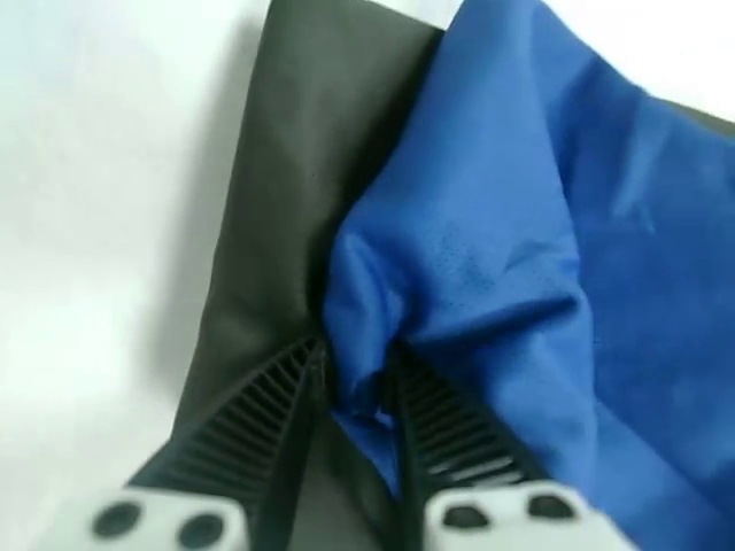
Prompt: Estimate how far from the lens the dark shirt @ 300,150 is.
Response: 138 mm

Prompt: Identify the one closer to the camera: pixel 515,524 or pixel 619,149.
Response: pixel 515,524

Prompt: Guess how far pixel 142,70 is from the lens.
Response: 143 mm

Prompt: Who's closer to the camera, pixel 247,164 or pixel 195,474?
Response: pixel 195,474

